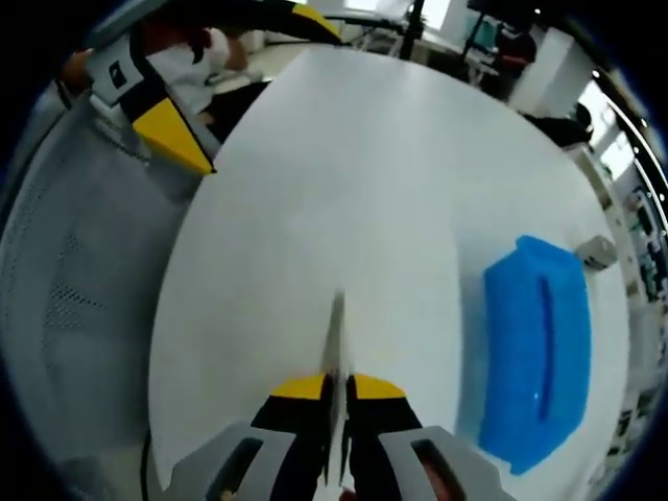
[request] What distance separates the tweezers @ (336, 344) from the camera, in cm?
[reply] 13.3 cm.
[request] What distance separates the surface at (282, 292) from the camera, in cm?
[reply] 14.1 cm.
[request] What distance separates the surface at (433, 431) from the camera, in cm?
[reply] 5.1 cm.
